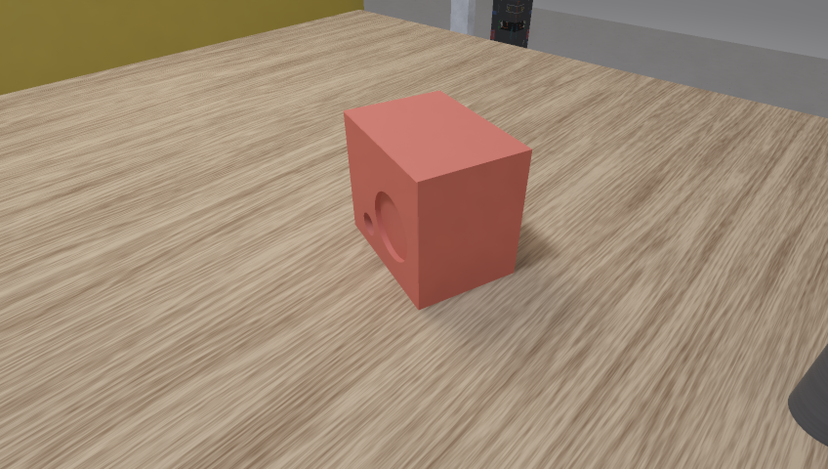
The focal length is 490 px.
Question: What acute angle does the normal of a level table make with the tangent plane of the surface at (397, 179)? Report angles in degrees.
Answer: 0 deg

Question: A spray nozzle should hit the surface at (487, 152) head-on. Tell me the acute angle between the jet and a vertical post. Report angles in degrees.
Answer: 0 deg

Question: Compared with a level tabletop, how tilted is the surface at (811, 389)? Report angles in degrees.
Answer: 89 deg

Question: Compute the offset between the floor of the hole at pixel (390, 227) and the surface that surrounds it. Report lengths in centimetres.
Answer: 0.4 centimeters

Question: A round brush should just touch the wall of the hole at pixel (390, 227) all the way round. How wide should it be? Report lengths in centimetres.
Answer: 4.6 centimeters

